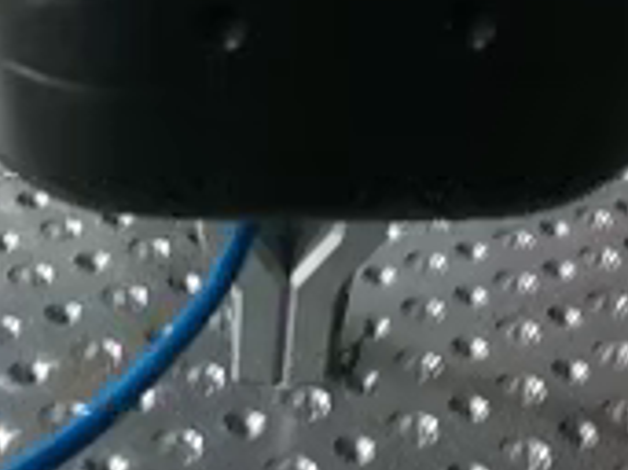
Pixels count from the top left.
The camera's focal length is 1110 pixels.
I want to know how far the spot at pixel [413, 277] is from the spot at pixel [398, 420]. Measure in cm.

roughly 5.2 cm

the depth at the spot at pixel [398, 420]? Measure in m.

roughly 0.204 m

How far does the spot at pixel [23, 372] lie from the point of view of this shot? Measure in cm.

roughly 19.8 cm

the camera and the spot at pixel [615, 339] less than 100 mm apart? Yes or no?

no

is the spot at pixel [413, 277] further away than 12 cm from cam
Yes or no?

yes

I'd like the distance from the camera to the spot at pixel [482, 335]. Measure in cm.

roughly 23.4 cm

